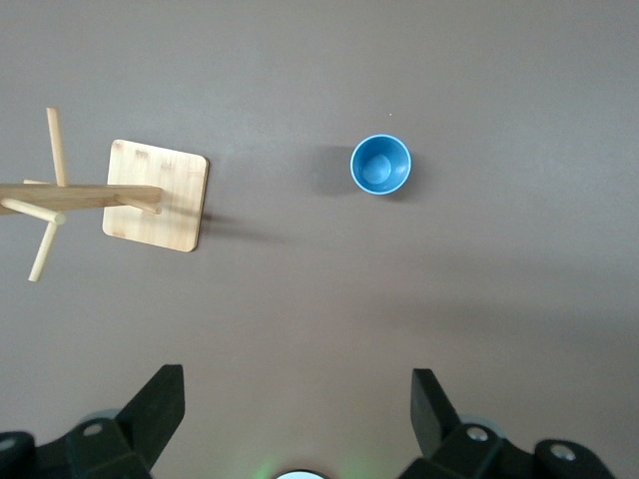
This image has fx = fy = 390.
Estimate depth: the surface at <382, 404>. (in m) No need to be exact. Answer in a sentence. The z-distance from the camera to the surface at <382, 404> is 0.67 m.
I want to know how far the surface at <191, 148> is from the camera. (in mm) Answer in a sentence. Measured from the camera, the surface at <191, 148> is 629 mm away.
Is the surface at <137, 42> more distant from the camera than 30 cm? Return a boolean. True
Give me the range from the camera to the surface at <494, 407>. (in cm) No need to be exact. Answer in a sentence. The surface at <494, 407> lies at roughly 66 cm from the camera.
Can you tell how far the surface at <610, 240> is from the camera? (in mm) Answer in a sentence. The surface at <610, 240> appears at a camera distance of 606 mm.
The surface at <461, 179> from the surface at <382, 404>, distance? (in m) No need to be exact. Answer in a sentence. The direct distance between the surface at <461, 179> and the surface at <382, 404> works out to 0.40 m.
